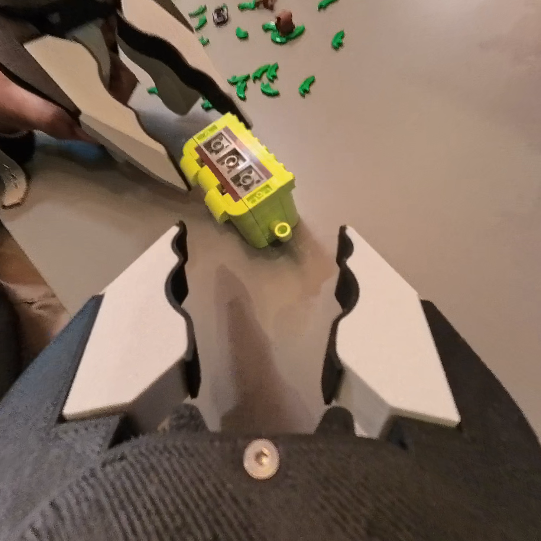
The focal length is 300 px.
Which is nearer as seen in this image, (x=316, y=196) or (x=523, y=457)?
(x=523, y=457)

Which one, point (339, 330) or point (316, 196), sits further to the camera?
point (316, 196)

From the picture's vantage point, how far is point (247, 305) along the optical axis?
16.6 centimetres

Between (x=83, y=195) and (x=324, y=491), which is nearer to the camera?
(x=324, y=491)

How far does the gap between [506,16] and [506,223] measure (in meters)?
0.159

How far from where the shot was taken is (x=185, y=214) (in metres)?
0.198

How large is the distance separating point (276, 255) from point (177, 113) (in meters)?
0.142

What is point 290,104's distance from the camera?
212mm

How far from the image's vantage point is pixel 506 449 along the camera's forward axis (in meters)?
0.059

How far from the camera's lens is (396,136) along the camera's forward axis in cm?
18.2

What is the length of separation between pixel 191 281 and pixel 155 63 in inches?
5.69

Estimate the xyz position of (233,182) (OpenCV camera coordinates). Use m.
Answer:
(-0.019, -0.046, 0.147)

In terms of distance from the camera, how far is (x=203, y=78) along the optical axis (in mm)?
176

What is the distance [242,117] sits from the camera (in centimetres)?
18.4

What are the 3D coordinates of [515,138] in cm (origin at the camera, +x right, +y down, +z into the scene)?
(13.5, -7.5, 16.4)

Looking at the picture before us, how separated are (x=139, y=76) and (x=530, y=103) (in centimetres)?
30.3

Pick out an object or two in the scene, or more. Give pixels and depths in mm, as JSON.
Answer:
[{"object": "lime-green lego block", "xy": [240, 178], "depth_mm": 147}]

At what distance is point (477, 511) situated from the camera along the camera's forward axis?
0.157 ft
